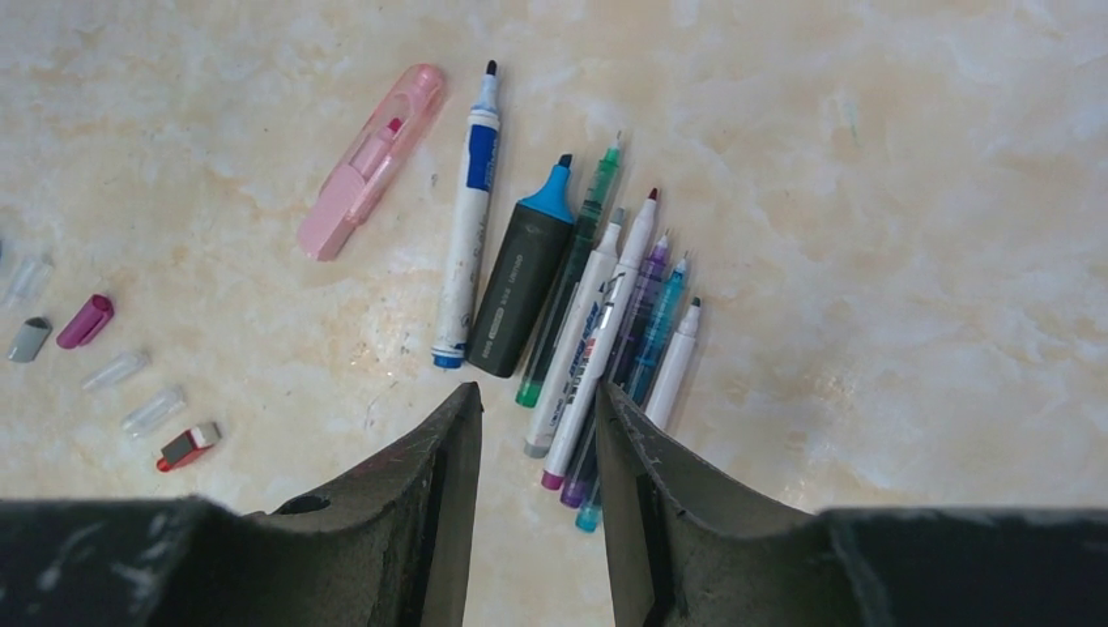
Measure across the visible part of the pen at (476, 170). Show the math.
Actual span ≈ 13.9 cm
Opposite edges: (446, 368), (494, 62)
Span in the image = sqrt((494 - 446)^2 + (368 - 62)^2) = 310 px
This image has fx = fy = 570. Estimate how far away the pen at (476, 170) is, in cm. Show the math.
Depth = focal length * actual span / span in the image = 570 * 13.9 / 310 = 25.6 cm
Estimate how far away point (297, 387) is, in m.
0.29
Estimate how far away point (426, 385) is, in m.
0.27
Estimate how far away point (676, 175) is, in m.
0.23
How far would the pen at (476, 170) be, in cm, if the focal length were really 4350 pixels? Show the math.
Depth = focal length * actual span / span in the image = 4350 * 13.9 / 310 = 195.0 cm
